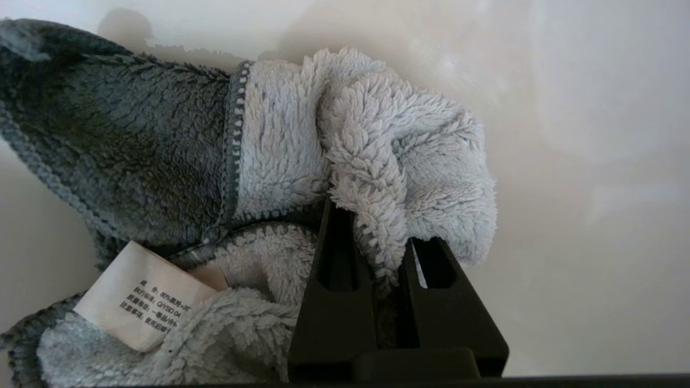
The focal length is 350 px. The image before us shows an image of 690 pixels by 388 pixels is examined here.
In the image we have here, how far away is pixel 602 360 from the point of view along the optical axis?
180 millimetres

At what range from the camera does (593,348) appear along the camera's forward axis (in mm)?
174

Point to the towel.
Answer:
(281, 156)

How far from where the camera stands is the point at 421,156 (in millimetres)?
105

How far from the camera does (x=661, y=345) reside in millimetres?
188

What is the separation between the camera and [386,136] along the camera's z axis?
98mm

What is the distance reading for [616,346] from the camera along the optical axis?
17.7 cm

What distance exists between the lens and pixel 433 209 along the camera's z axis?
0.331ft
